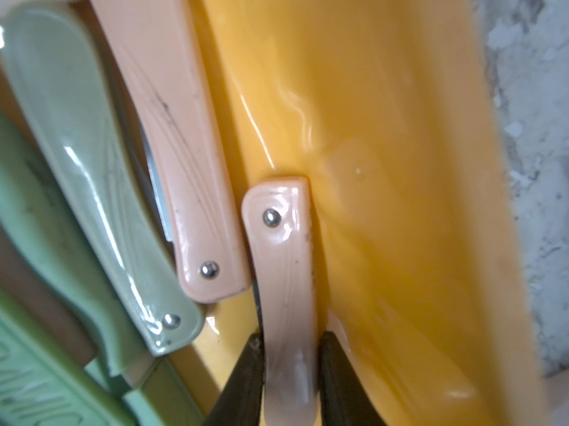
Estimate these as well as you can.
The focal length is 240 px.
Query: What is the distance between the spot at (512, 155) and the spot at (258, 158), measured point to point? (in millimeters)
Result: About 98 mm, straight-line.
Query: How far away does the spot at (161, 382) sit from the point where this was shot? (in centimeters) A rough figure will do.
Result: Depth: 9 cm.
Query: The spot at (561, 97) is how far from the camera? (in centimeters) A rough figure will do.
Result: Depth: 9 cm.
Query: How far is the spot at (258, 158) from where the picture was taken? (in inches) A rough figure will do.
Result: Roughly 3 in from the viewpoint.
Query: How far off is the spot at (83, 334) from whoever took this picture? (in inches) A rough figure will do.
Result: 3 in from the camera.
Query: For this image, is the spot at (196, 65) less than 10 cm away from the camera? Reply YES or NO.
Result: YES
